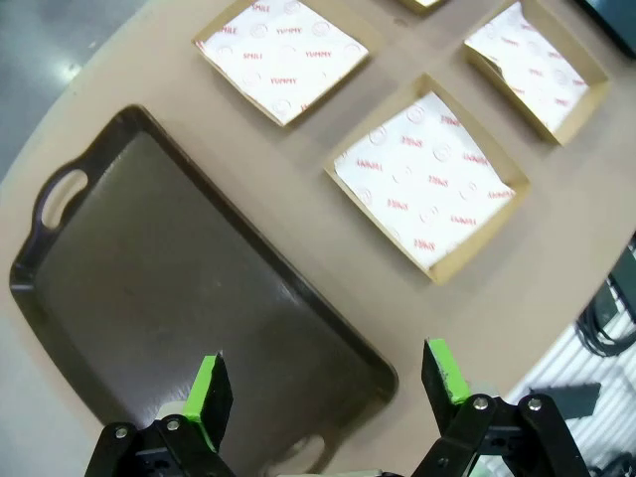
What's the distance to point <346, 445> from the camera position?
32.5 centimetres

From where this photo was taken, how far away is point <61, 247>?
34.5 centimetres

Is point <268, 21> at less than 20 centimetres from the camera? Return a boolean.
false

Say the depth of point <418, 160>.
32.5 centimetres

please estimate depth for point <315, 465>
31.2 centimetres

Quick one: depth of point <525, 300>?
31.7 centimetres

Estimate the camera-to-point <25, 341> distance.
35.2 centimetres

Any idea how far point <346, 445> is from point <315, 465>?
3.8 centimetres

